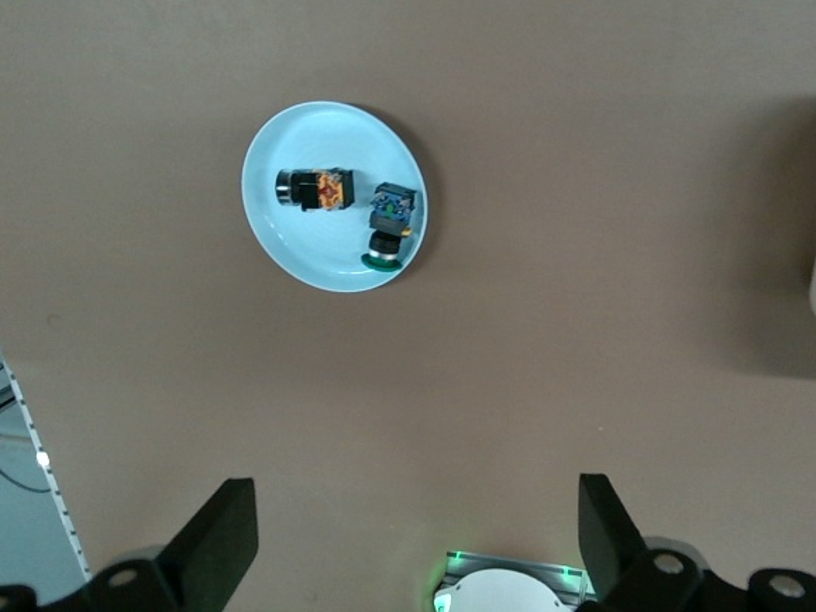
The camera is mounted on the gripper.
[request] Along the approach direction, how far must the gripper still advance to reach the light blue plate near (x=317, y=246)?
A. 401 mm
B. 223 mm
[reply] A
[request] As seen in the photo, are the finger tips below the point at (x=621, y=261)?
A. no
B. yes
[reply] B
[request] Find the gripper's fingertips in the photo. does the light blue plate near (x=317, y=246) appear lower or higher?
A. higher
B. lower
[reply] A
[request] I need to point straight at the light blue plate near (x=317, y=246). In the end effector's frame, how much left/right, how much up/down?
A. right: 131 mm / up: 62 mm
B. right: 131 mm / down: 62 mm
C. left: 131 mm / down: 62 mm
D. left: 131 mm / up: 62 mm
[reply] D
